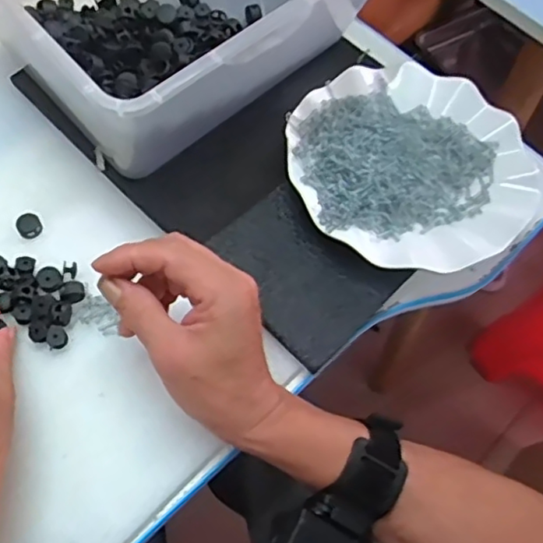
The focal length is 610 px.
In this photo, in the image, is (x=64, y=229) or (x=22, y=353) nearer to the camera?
(x=22, y=353)

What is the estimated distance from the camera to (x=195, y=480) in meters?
0.39

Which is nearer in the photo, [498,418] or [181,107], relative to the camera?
[181,107]

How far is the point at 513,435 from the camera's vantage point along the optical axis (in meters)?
1.17

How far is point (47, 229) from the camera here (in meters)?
0.44

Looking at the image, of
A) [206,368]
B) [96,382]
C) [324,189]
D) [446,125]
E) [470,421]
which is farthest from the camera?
[470,421]

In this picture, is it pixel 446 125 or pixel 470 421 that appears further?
pixel 470 421

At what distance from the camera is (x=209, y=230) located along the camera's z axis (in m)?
0.45

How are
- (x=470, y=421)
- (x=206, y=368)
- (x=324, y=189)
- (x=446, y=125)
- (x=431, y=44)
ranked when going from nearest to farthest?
(x=206, y=368)
(x=324, y=189)
(x=446, y=125)
(x=470, y=421)
(x=431, y=44)

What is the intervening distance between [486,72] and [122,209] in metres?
1.38

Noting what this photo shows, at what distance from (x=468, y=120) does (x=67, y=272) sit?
33.5 centimetres

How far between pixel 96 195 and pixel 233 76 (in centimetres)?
13.8

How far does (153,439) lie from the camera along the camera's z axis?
1.291 ft

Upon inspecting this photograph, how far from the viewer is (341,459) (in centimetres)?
36.1

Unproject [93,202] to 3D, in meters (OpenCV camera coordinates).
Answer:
(-0.136, -0.053, 0.460)

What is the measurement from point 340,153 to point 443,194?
0.280 feet

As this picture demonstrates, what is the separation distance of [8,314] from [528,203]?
0.38m

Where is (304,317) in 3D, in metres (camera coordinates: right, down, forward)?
(0.023, 0.032, 0.425)

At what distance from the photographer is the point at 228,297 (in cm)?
33.6

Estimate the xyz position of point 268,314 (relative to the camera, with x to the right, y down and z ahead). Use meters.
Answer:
(-0.002, 0.030, 0.425)

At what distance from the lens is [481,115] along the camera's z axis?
49.8 centimetres

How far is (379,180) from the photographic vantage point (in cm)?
45.7

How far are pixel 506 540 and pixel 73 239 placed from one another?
0.34 meters
